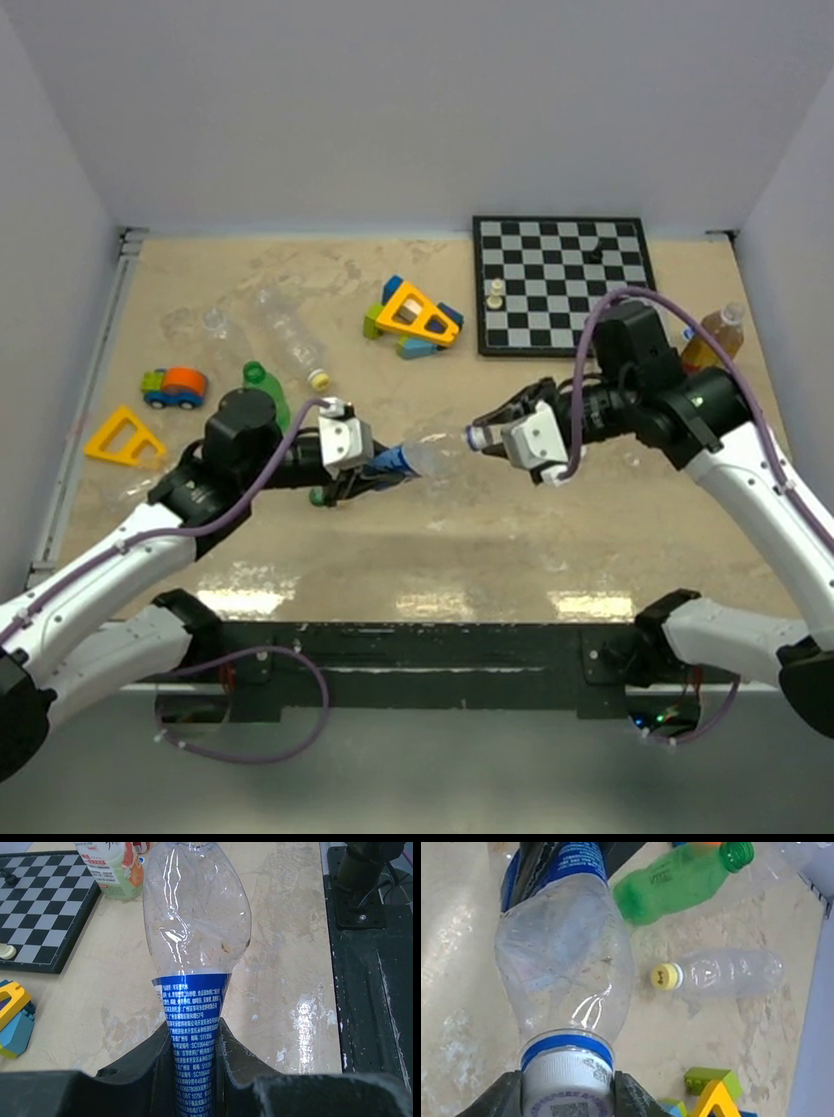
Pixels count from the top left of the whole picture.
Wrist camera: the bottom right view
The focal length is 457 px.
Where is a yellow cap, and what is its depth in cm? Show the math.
Location: (662, 976)
Edges: (650, 978), (678, 975)
Apparent span = √((678 - 650)² + (978 - 975)²) = 28 px
Real span ≈ 3.1 cm
Distance = focal length × real span / apparent span = 457 × 3.1 / 28 = 50.6 cm
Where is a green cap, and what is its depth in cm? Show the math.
Location: (737, 851)
Edges: (721, 860), (752, 845)
Apparent span = √((752 - 721)² + (860 - 845)²) = 34 px
Real span ≈ 2.9 cm
Distance = focal length × real span / apparent span = 457 × 2.9 / 34 = 39.0 cm
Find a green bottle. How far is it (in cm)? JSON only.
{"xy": [679, 878], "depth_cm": 44.0}
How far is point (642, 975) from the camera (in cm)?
53.8
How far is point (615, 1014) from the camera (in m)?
0.158
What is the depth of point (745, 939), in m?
0.664
